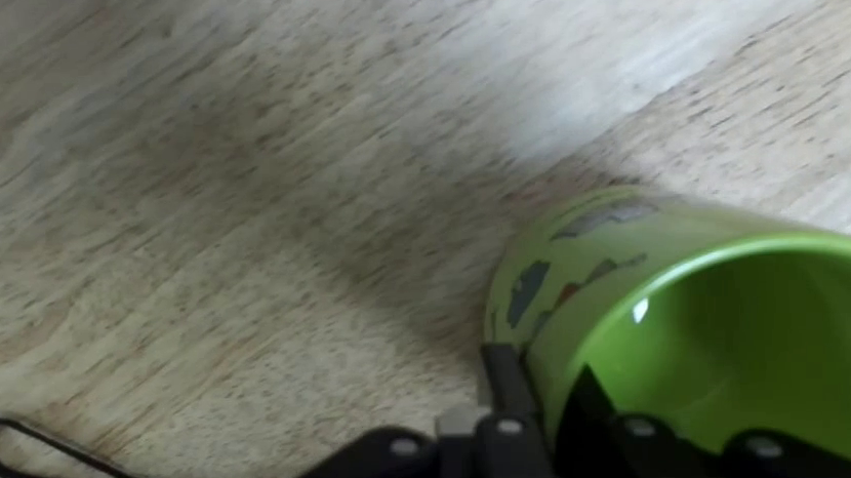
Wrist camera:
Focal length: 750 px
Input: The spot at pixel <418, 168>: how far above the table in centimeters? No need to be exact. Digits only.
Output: 0
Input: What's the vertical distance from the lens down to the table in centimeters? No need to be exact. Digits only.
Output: 24
